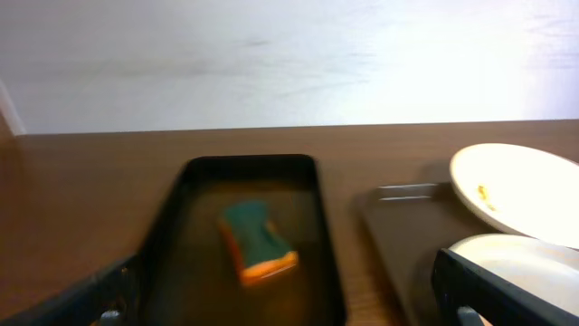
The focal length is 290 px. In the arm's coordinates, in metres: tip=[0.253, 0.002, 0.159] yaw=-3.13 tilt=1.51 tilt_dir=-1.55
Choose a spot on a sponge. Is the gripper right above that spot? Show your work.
Sponge: at (264, 256)
Spot straight below the gripper: below the image
Offset right in the image ≈ -0.028 m
Offset up in the image ≈ 0.141 m
Image right, in the arm's axes = (cos(yaw), sin(yaw)) = (cos(-3.13), sin(-3.13)) = (-1.000, -0.012)
Image up, in the arm's axes = (-sin(yaw), cos(yaw)) = (0.012, -1.000)
Move = offset right × image right + offset up × image up = -0.028 × (-1.000, -0.012) + 0.141 × (0.012, -1.000) = (0.030, -0.141) m
Target = tip + move = (0.253, 0.002) + (0.030, -0.141) = (0.283, -0.139) m
Distance to move = √(0.030² + (-0.141)²) = 0.144 m
Lined up (within 0.02 m)? 0.144 ≥ 0.02, so no
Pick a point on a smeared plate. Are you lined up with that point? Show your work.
Smeared plate: at (526, 200)
Spot straight below the gripper: below the image
Offset right in the image ≈ 0.303 m
Offset up in the image ≈ 0.242 m
Image right, in the arm's axes = (cos(yaw), sin(yaw)) = (cos(-3.13), sin(-3.13)) = (-1.000, -0.012)
Image up, in the arm's axes = (-sin(yaw), cos(yaw)) = (0.012, -1.000)
Move = offset right × image right + offset up × image up = 0.303 × (-1.000, -0.012) + 0.242 × (0.012, -1.000) = (-0.300, -0.246) m
Target = tip + move = (0.253, 0.002) + (-0.300, -0.246) = (-0.047, -0.244) m
Distance to move = √((-0.300)² + (-0.246)²) = 0.388 m
Lined up (within 0.02 m)? 0.388 ≥ 0.02, so no
